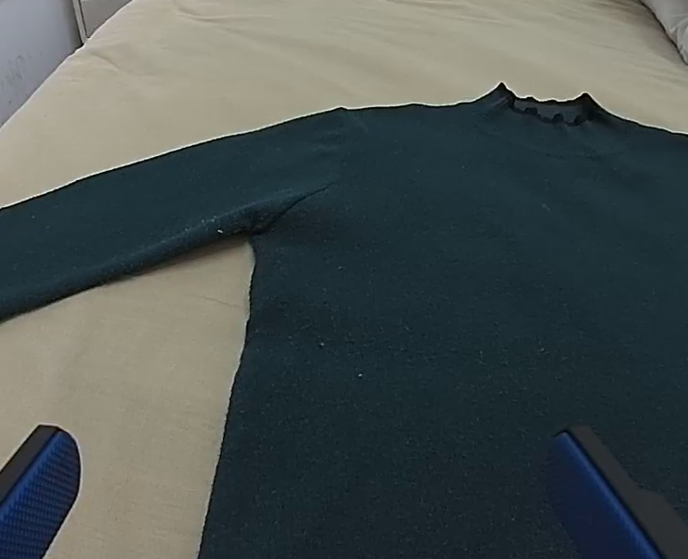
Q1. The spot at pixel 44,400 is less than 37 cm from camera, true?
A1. Yes

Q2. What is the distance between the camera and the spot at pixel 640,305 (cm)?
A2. I'd estimate 32.6 cm.

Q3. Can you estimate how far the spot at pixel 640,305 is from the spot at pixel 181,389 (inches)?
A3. I'd say 10.9 in.

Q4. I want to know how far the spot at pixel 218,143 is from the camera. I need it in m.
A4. It's roughly 0.446 m from the lens.

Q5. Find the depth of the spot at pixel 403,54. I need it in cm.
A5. Approximately 59.2 cm.

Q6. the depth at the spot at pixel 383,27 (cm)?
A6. Somewhere near 65.5 cm.

